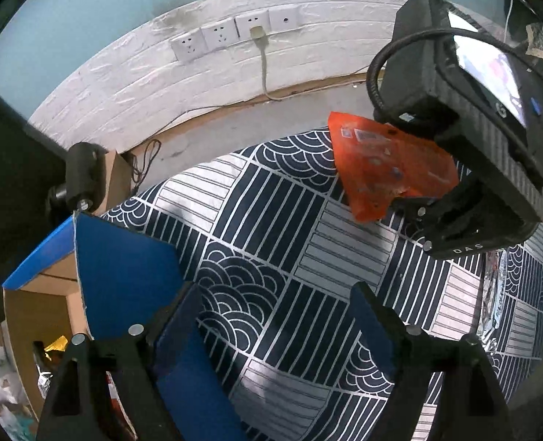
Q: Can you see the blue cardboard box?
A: Yes.
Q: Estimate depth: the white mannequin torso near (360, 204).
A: No white mannequin torso visible.
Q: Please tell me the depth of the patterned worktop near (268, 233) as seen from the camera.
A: About 17.8 cm.
